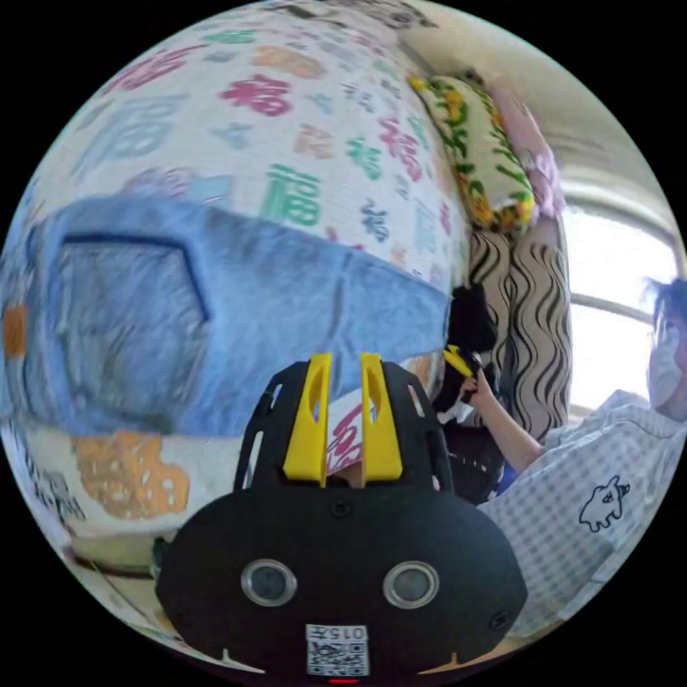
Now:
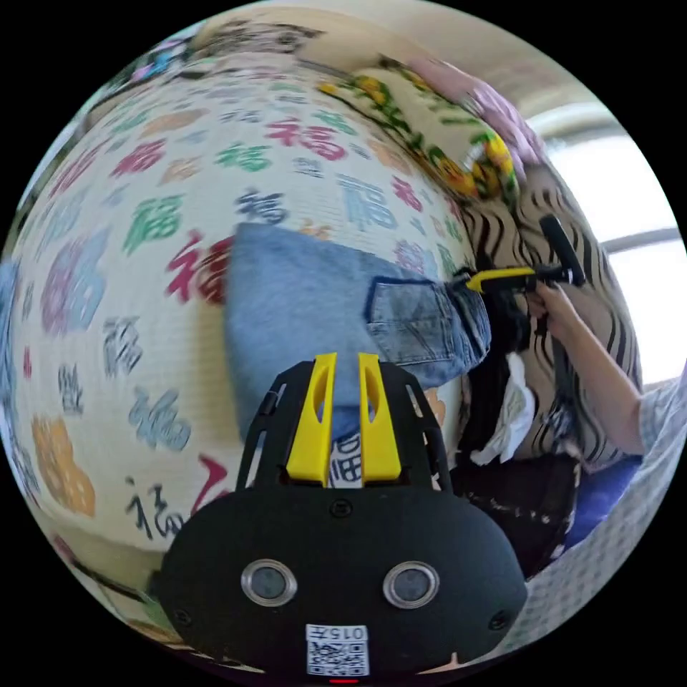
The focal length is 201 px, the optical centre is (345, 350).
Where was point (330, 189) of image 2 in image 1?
[409, 213]
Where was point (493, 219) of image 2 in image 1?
[494, 249]
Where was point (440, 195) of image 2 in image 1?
[462, 217]
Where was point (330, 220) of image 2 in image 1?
[407, 244]
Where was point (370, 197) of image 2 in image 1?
[427, 223]
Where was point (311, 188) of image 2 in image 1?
[401, 210]
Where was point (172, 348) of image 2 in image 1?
[315, 332]
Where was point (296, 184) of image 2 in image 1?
[393, 203]
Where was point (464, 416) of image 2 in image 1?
[436, 390]
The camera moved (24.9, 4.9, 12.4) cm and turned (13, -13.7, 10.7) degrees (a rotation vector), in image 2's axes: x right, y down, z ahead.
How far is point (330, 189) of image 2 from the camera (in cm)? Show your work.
Match in image 1: (409, 213)
Lens distortion: too large to triangulate
Estimated depth ≈ 34.2 cm
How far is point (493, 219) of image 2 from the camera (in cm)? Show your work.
Match in image 1: (494, 249)
Lens distortion: too large to triangulate
Estimated depth ≈ 59.2 cm
